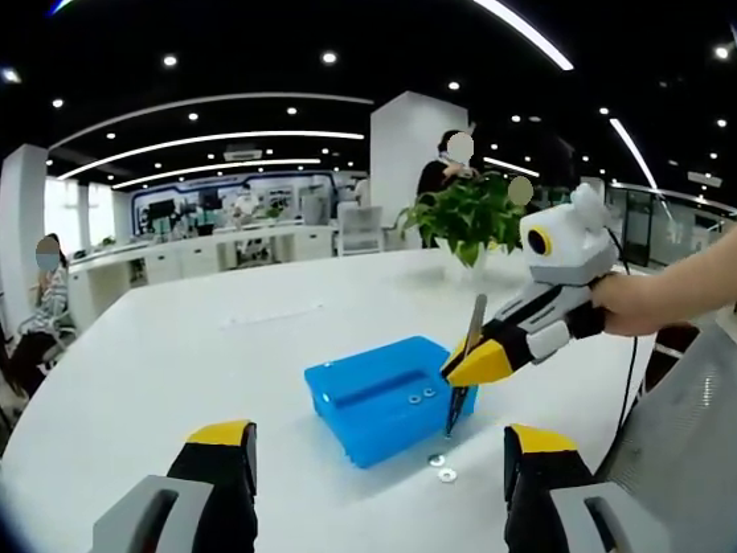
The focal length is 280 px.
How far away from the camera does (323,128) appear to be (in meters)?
4.41

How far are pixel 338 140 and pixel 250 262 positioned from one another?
2740 millimetres

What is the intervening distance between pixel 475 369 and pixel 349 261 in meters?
0.99

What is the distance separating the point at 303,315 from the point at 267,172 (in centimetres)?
503.8

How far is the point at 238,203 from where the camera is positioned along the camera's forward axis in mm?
4617

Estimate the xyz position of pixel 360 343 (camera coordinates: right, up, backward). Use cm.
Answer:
(-1.4, -11.3, -46.5)

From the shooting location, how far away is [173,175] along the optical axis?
4392 millimetres

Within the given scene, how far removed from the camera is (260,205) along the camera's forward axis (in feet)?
15.74

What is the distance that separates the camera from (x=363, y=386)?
325mm

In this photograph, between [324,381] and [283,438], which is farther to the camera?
[324,381]

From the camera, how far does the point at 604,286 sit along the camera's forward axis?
0.17 metres

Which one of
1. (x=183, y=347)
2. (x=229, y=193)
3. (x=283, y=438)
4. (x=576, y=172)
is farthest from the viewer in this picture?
(x=229, y=193)

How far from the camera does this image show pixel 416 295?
701mm

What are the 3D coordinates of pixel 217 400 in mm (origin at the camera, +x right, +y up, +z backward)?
(-200, -158, -302)

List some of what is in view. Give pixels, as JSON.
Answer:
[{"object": "container", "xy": [353, 429]}]

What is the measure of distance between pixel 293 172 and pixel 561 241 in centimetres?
534.7

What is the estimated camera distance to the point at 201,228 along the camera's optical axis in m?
4.53

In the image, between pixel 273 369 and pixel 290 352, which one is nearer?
pixel 273 369
